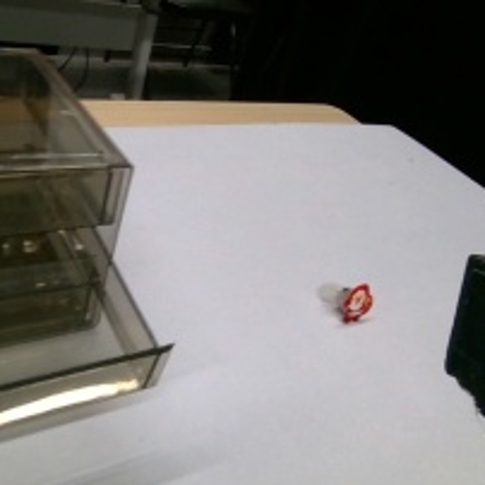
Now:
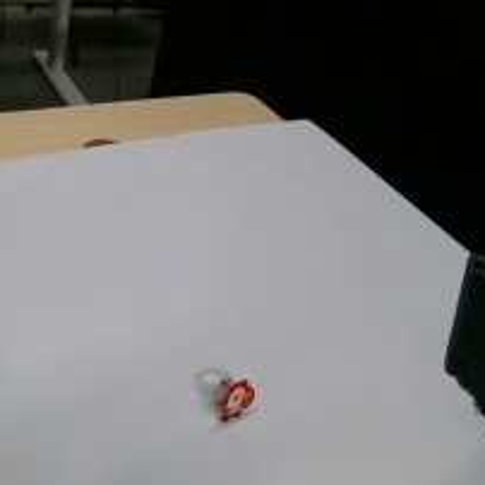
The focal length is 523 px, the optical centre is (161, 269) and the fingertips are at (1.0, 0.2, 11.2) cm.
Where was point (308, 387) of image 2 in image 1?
[417, 310]
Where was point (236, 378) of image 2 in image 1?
[357, 283]
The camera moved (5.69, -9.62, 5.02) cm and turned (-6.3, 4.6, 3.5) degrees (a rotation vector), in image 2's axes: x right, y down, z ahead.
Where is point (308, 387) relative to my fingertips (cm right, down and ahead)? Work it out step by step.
Same point in image 1: (417, 310)
Lens distortion: small
Without the rotation = (417, 310) rotated by (6.3, -4.6, -3.5) degrees = (367, 238)
Disparity in y = 238 - 387 = -149 px
Pixels from centre = 238 - 269 = -31 px
Depth = (focal length * move down - pixels from centre * move ahead) / disparity = (523 * (-9.62) - (-31) * 5.02) / (-149) = (-5031.26 - (-155.62)) / (-149) = -4875.64 / (-149) = 32.7 cm
Right of the camera = (x - centre x) * depth / focal length = (308 - 161) * 32.7 / 523 = 9.2 cm
Down from the camera = (y - centre y) * depth / focal length = (387 - 269) * 32.7 / 523 = 7.4 cm
From the fingertips = (right, down, depth) - fingertips = (9.2, 7.4, 32.7) - (1.0, 0.2, 11.2) = (8.2, 7.2, 21.5) cm
Would the fingertips close on that exact spot? no
